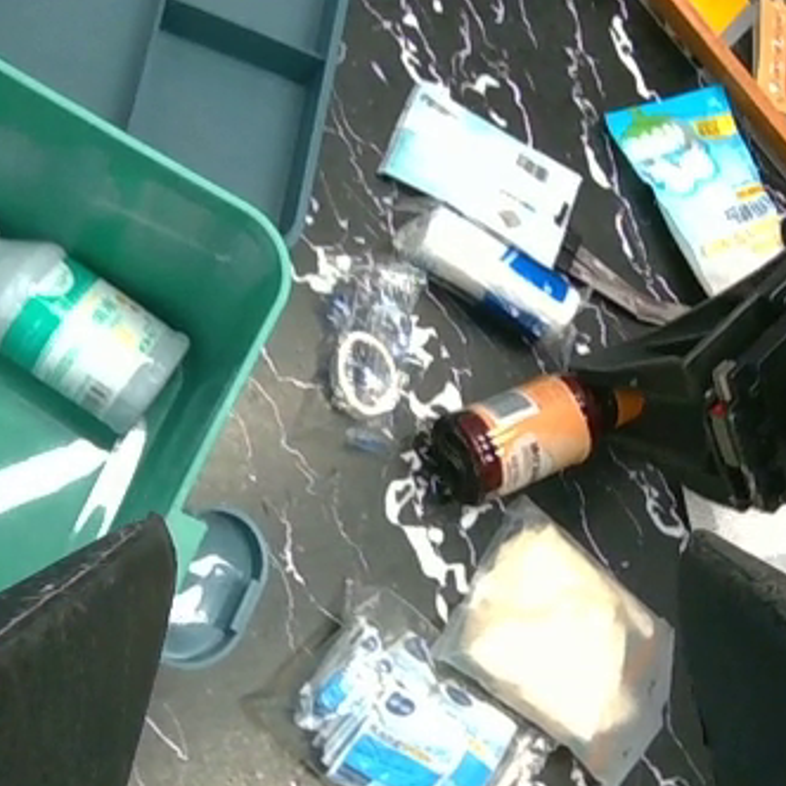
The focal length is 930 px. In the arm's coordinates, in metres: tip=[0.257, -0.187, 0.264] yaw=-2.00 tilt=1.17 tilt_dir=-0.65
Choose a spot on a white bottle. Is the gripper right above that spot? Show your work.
White bottle: at (39, 311)
Spot straight below the gripper: (200, 594)
Gap right in the picture ≈ -0.050 m
Gap up in the picture ≈ 0.100 m
Picture right, in the arm's axes = (cos(yaw), sin(yaw)) = (cos(-2.00), sin(-2.00)) = (-0.416, -0.909)
Picture up, in the arm's axes = (-sin(yaw), cos(yaw)) = (0.909, -0.416)
Move = gap right × picture right + gap up × picture up = -0.050 × (-0.416, -0.909) + 0.100 × (0.909, -0.416) = (0.112, 0.004) m
New position = tip + move = (0.257, -0.187) + (0.112, 0.004) = (0.369, -0.183) m
Distance to move = √(0.112² + 0.004²) = 0.112 m
Lined up (within 0.02 m)? 0.112 ≥ 0.02, so no
